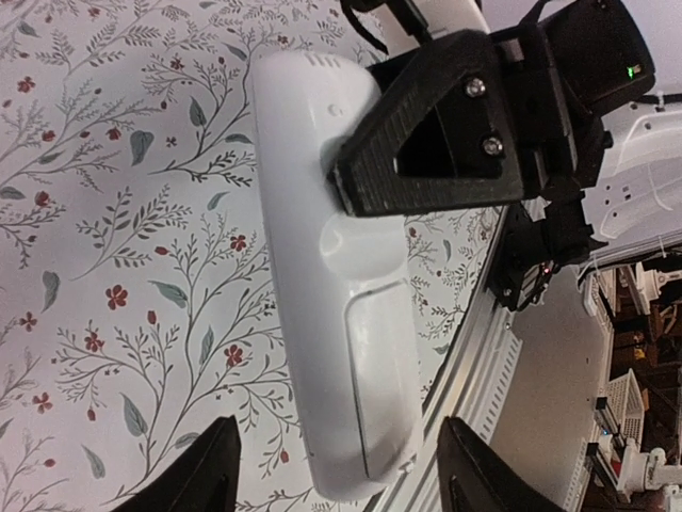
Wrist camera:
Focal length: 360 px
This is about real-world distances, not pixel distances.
(1) how far between the point at [57, 333] and the point at [613, 427]
Reply in plain English.
Solution: approx 1.000 metres
(2) how far away is the point at [648, 147] from the point at [601, 240]
Reply in plain English.
Solution: approx 0.207 metres
(3) Depth reading at the point at [178, 213]? Reply in plain English.
Solution: It's about 0.260 metres away.
